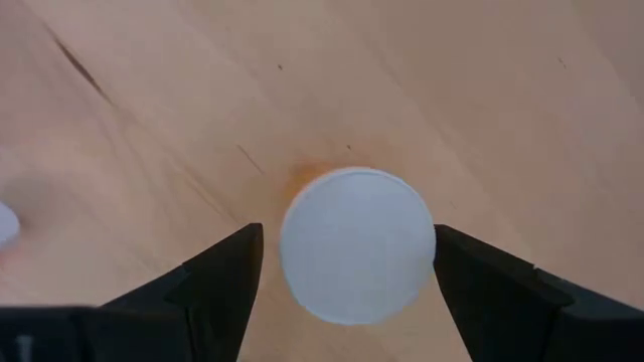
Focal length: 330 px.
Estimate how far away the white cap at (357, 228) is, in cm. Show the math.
Physical size ≈ 4.5 cm
Edge pixels: (357, 168), (357, 323)
Apparent size = 323 - 168 = 155 px
Depth = focal length · physical size / apparent size = 330 · 4.5 / 155 = 9.6 cm
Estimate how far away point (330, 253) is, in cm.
9.1
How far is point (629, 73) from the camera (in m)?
0.169
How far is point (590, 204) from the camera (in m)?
0.176
